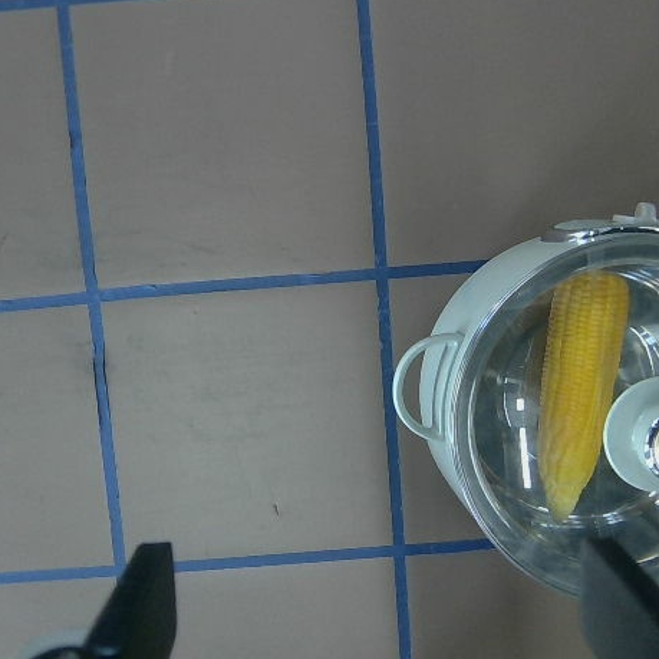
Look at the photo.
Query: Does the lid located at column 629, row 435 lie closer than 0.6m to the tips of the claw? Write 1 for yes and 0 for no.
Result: 1
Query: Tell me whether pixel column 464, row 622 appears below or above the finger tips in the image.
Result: below
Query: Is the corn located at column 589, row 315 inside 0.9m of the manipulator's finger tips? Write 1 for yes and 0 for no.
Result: 1
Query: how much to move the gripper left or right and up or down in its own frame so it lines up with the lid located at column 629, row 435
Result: 0.168m right; 0.036m down
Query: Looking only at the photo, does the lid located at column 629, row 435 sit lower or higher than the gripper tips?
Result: higher
